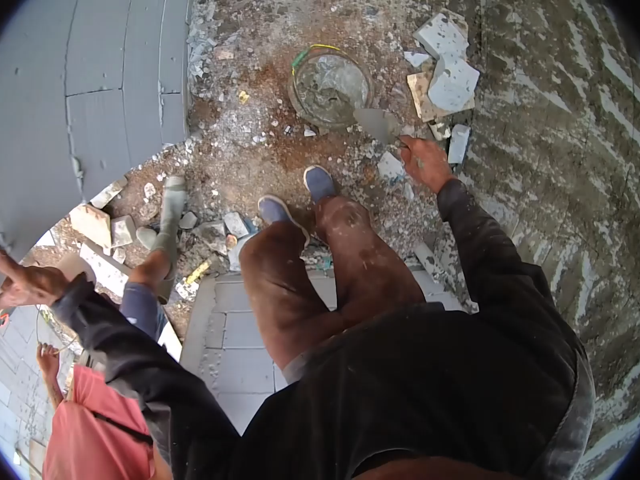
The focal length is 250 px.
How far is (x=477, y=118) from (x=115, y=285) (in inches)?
81.13

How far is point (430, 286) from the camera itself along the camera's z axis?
122.0 centimetres

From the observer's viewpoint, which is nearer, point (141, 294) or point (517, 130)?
point (141, 294)

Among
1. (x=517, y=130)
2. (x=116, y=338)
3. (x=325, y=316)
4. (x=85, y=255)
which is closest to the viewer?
(x=116, y=338)

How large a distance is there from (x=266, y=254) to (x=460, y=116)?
107.9cm

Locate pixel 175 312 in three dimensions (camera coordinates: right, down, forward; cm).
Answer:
(-88.7, 44.6, 127.8)

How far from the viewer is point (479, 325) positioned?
0.211 m

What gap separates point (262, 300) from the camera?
518mm

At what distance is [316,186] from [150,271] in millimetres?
706

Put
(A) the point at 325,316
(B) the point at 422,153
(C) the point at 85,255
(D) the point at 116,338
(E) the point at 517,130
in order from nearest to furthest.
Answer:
(D) the point at 116,338 < (B) the point at 422,153 < (A) the point at 325,316 < (E) the point at 517,130 < (C) the point at 85,255

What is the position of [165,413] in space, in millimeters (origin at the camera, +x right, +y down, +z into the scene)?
(-197, 224, 209)

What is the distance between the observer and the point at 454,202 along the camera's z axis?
0.389 m

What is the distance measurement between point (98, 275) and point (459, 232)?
1645 millimetres

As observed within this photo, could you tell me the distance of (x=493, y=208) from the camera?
2.885ft

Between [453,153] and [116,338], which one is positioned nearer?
[116,338]

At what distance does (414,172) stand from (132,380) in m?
0.592

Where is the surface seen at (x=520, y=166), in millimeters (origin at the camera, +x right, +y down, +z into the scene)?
(802, -295, 703)

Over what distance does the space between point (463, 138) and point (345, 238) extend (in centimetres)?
77.5

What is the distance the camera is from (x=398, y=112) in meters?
0.905

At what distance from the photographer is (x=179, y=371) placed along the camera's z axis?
0.938 ft

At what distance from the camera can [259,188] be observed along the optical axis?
3.296 feet

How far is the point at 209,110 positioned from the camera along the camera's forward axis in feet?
2.589

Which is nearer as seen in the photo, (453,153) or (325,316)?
(325,316)
